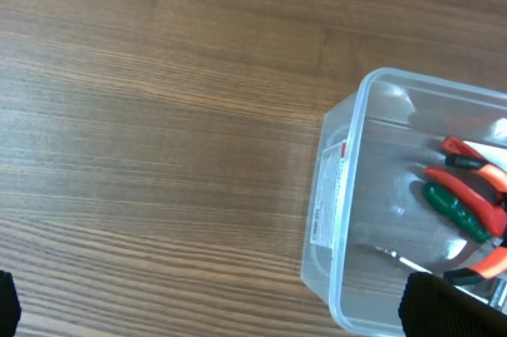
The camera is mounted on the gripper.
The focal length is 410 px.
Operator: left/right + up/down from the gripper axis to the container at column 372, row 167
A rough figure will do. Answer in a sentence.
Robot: To line the gripper up with the container at column 372, row 167 in its own frame, it should move 0.15 m right and 0.11 m down.
